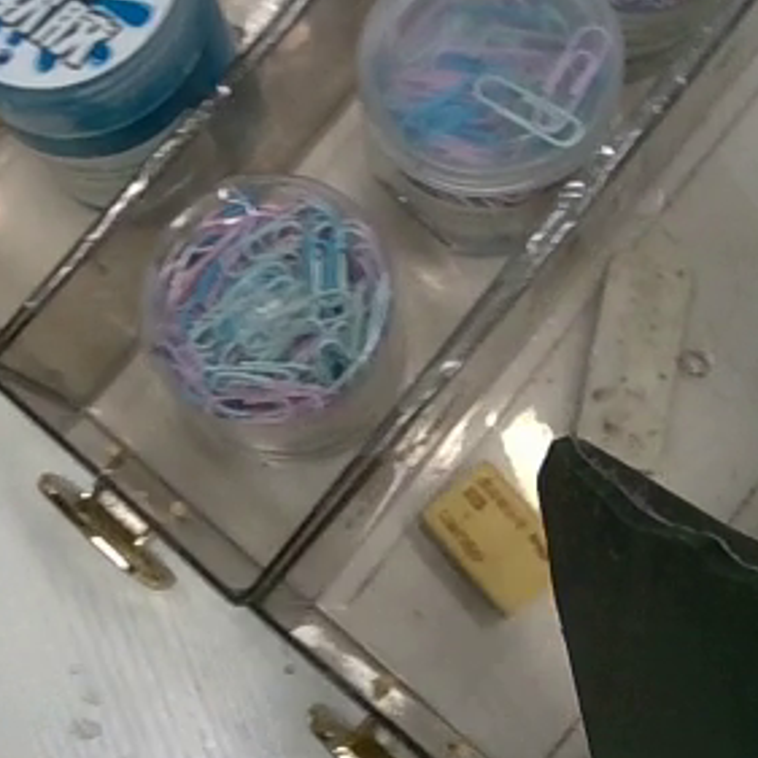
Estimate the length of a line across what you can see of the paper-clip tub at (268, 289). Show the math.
Real size ~ 5.8 cm
Edge pixels: (144, 318), (400, 318)
Size in the image = 400 - 144 = 256 px
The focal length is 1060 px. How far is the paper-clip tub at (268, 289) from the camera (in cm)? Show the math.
Distance = focal length * real size / size in the image = 1060 * 5.8 / 256 = 24.0 cm
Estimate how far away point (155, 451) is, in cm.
28.5
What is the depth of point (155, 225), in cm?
25.6
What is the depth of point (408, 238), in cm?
28.8
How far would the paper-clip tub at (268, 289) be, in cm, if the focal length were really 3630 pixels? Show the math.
Distance = focal length * real size / size in the image = 3630 * 5.8 / 256 = 82.2 cm
